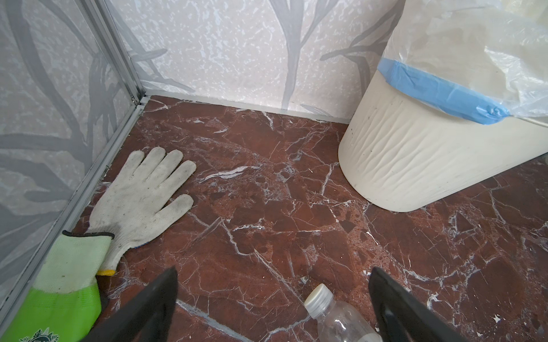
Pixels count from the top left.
**Question:** If the screen darkens row by row starting at the bottom, which of the white glove seen at [142, 192] or the green glove seen at [59, 290] goes dark first?
**Answer:** The green glove.

**Question:** Compared with the white glove seen at [142, 192], does the green glove seen at [59, 290] have more room between it and the photo's top edge?
**Answer:** Yes.

**Question:** From the camera's view, can you rule out the white cap seen at [318, 297] being to the right of the white glove seen at [142, 192]?
**Answer:** No.

**Question:** If you stuck a marker halfway between the white glove seen at [142, 192] and the green glove seen at [59, 290], which side of the marker would the green glove seen at [59, 290] be on, left or right?
**Answer:** Left.

**Question:** A person stands across from the camera looking straight at it. To that person, is the white cap seen at [318, 297] on the left or right side of the green glove seen at [59, 290]?
**Answer:** Left.

